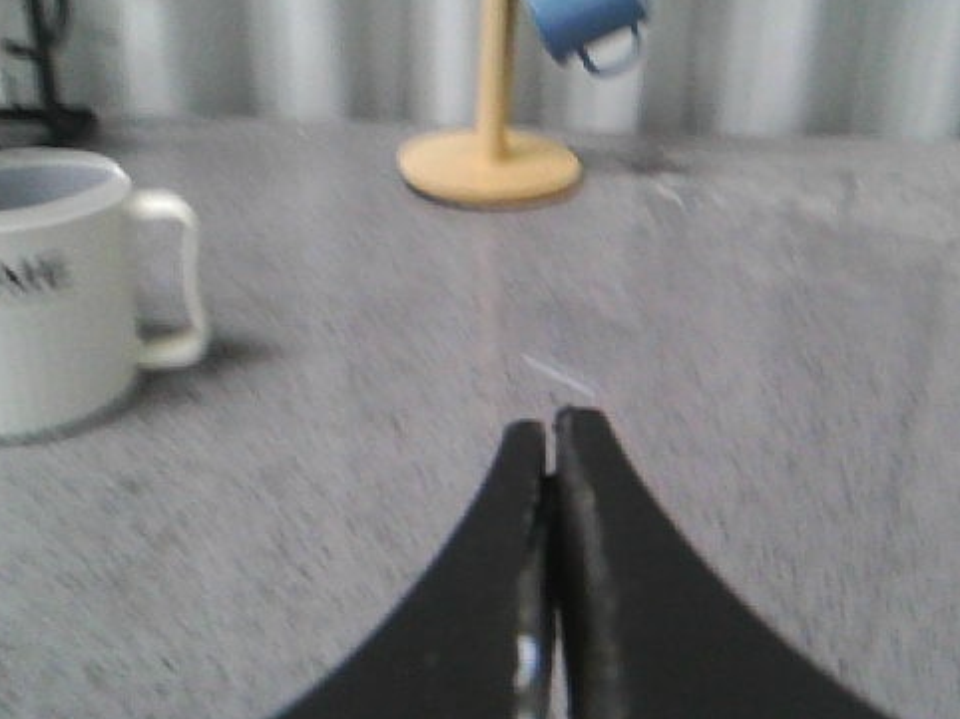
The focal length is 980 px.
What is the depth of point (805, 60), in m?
0.806
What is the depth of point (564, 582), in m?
0.091
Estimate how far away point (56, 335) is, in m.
0.377
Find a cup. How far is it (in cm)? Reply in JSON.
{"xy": [30, 345], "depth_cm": 37.2}
